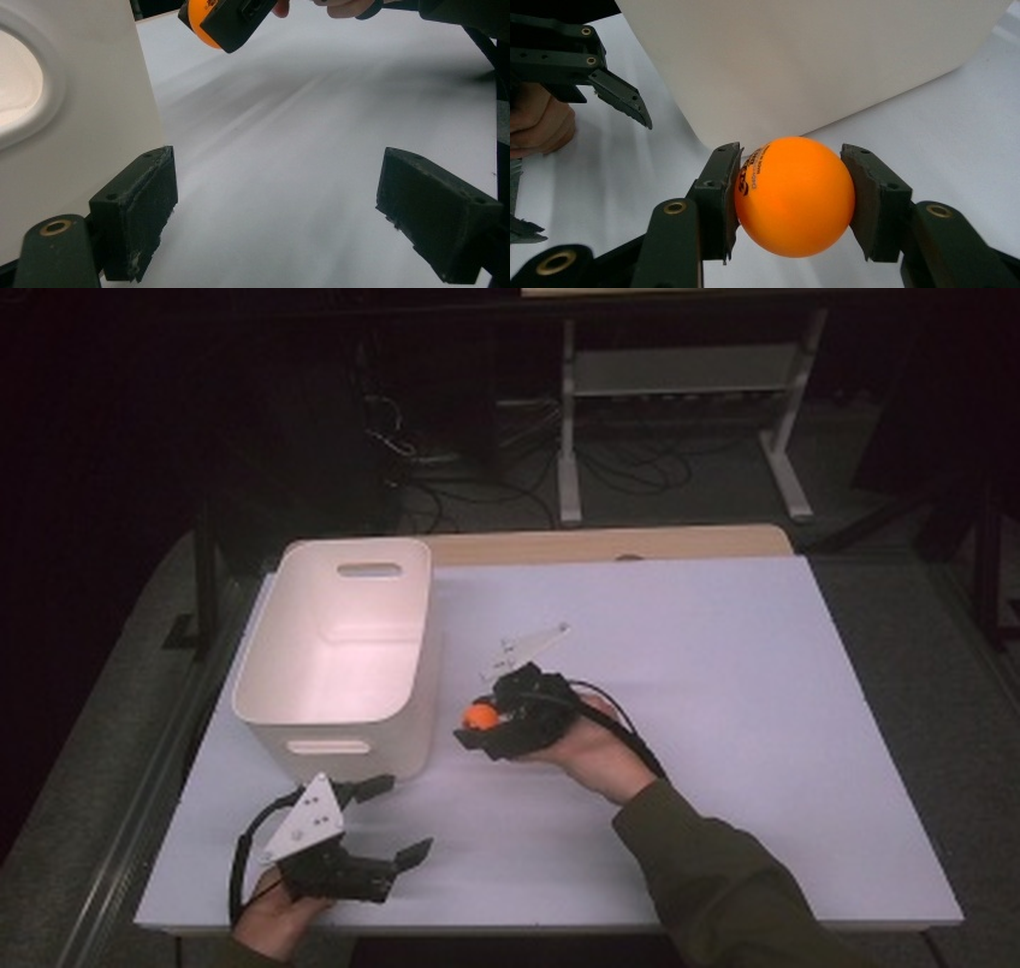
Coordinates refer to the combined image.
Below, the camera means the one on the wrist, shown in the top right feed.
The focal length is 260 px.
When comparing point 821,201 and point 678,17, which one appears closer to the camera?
point 821,201

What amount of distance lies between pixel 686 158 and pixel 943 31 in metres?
0.20

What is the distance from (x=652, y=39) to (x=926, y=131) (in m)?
0.20

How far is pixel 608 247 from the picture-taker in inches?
6.96

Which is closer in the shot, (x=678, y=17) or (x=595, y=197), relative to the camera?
(x=678, y=17)

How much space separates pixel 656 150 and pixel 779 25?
15.2cm

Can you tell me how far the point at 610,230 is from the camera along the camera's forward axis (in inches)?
7.21

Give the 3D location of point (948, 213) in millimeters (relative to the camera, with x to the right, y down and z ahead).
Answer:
(47, 18, 66)

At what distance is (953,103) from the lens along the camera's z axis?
211mm

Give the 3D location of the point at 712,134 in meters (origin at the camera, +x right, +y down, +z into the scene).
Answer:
(-0.034, -0.006, 0.171)

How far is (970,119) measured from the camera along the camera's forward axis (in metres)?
0.20

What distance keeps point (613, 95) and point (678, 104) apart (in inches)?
1.56

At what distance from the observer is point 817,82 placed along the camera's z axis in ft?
0.51

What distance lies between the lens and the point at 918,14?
0.467ft

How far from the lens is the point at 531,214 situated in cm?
19.6

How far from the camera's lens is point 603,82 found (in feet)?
0.50

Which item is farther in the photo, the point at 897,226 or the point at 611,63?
the point at 611,63
